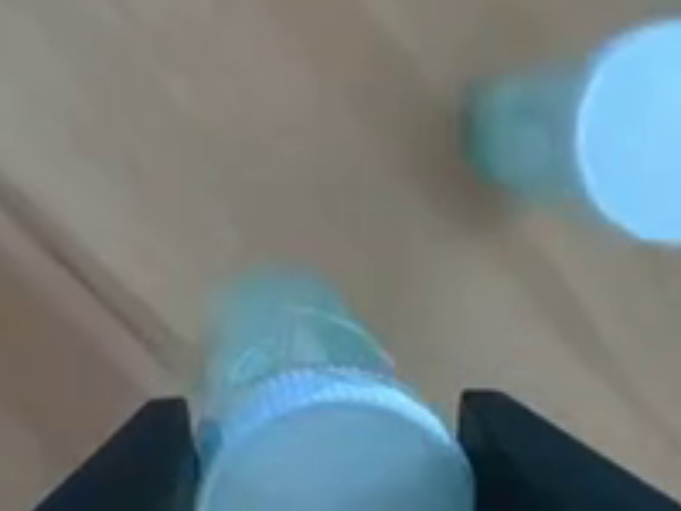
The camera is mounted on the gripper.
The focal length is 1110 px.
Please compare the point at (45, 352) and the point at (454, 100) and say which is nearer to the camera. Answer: point at (454, 100)
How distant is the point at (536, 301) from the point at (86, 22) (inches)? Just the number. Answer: 3.6
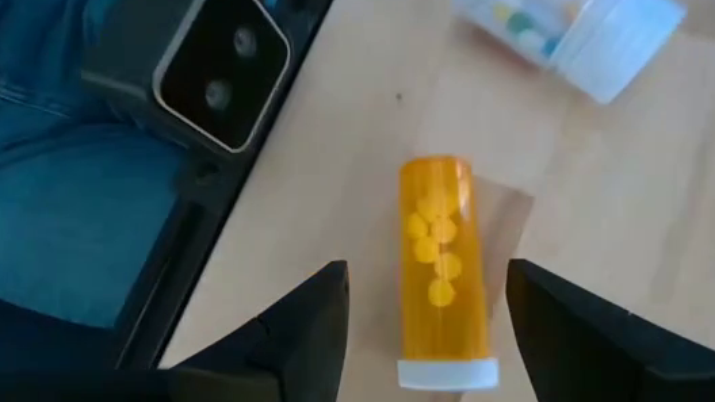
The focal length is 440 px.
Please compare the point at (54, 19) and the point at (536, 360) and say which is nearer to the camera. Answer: point at (536, 360)
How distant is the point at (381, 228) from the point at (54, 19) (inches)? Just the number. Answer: 16.0
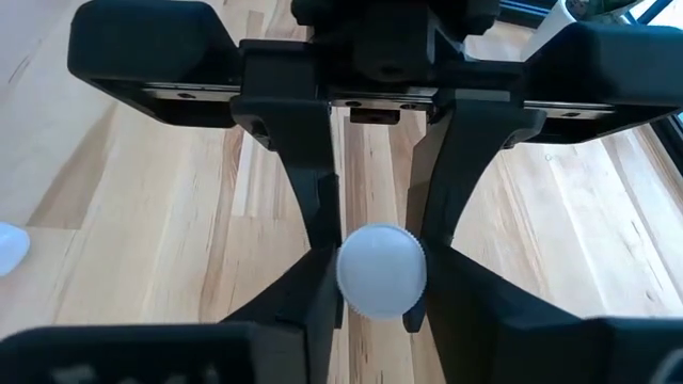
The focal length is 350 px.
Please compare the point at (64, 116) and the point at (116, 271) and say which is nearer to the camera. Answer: point at (116, 271)
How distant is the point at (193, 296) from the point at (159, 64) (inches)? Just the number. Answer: 6.8
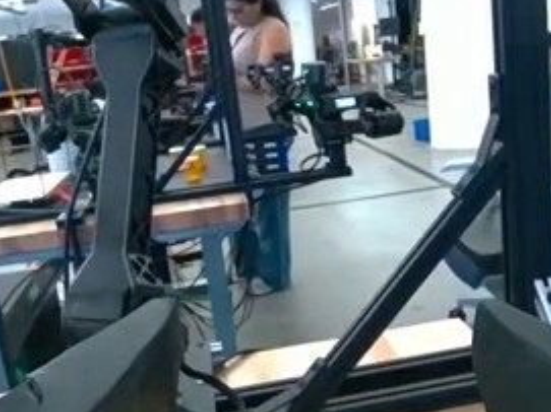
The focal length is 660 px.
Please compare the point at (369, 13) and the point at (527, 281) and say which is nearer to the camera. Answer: point at (527, 281)
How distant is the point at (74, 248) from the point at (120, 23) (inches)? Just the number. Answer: 42.7
